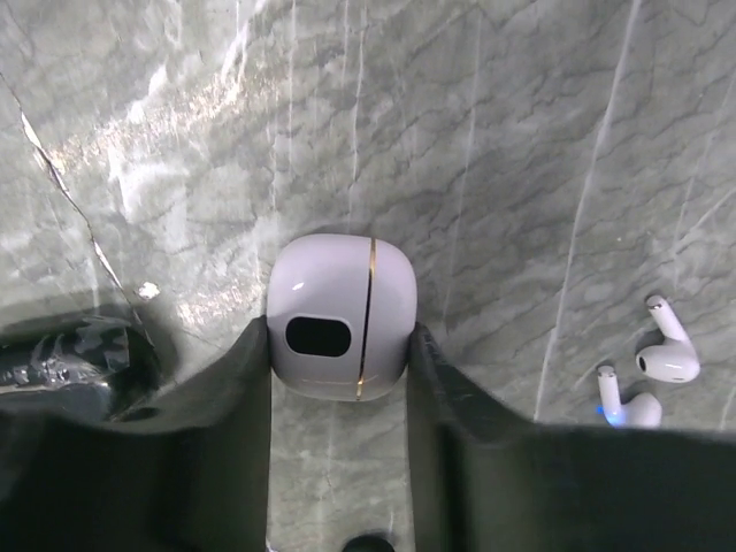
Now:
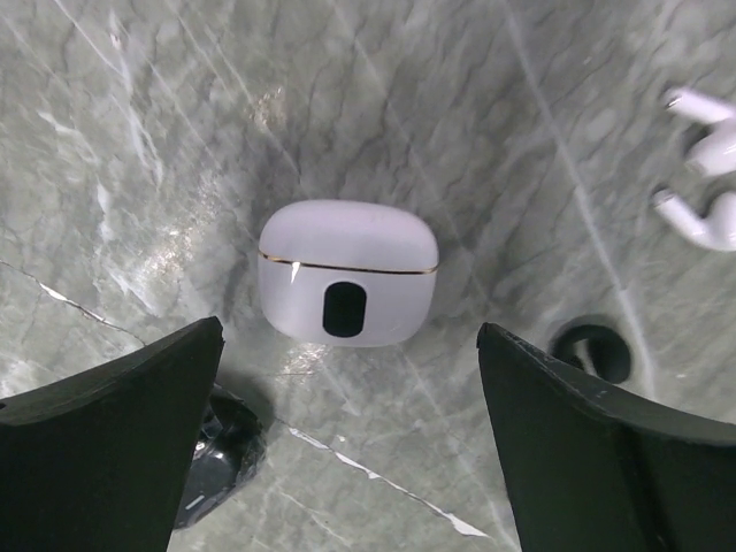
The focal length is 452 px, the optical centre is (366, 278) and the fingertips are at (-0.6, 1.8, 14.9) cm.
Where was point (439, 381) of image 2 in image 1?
[348, 425]
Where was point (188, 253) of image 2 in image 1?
[202, 182]
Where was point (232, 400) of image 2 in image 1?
[146, 343]
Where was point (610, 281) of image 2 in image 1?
[532, 414]
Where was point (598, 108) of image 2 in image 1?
[604, 278]
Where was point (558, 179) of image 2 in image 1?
[545, 313]
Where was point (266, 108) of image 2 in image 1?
[364, 108]
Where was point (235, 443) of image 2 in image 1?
[130, 386]
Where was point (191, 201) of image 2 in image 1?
[242, 140]
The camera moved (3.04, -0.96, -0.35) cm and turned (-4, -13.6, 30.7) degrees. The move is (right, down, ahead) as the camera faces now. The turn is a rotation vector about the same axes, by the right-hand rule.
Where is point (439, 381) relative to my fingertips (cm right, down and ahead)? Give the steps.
In image 1: (348, 425)
Lens distortion: small
Without the rotation = (348, 425) rotated by (4, 13.6, -30.7) degrees = (522, 357)
Shift in x = 522 - 439 = 83 px
Pixels from centre = 522 - 366 = 156 px
Depth = (focal length · move right - pixels from centre · move ahead) / shift = (452 · 3.04 - 156 · (-0.35)) / 83 = (1374.08 - (-54.6)) / 83 = 1428.68 / 83 = 17.2 cm
Right of the camera = (x - centre x) · depth / focal length = (439 - 366) · 17.2 / 452 = 2.8 cm
Down from the camera = (y - centre y) · depth / focal length = (381 - 278) · 17.2 / 452 = 3.9 cm
From the fingertips = (right, down, depth) - fingertips = (2.8, 3.9, 17.2) - (-0.6, 1.8, 14.9) = (3.4, 2.1, 2.3) cm
Between the fingers? no
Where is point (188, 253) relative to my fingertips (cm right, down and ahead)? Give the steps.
In image 1: (202, 182)
Lens distortion: small
Without the rotation = (202, 182) rotated by (4, 13.6, -30.7) degrees = (278, 223)
Shift in x = 278 - 188 = 90 px
Pixels from centre = 278 - 366 = -88 px
Depth = (focal length · move right - pixels from centre · move ahead) / shift = (452 · 3.04 - (-88) · (-0.35)) / 90 = (1374.08 - 30.8) / 90 = 1343.28 / 90 = 14.9 cm
Right of the camera = (x - centre x) · depth / focal length = (188 - 366) · 14.9 / 452 = -5.9 cm
Down from the camera = (y - centre y) · depth / focal length = (253 - 278) · 14.9 / 452 = -0.8 cm
From the fingertips = (right, down, depth) - fingertips = (-5.9, -0.8, 14.9) - (-0.6, 1.8, 14.9) = (-5.3, -2.6, 0.0) cm
Between the fingers? no
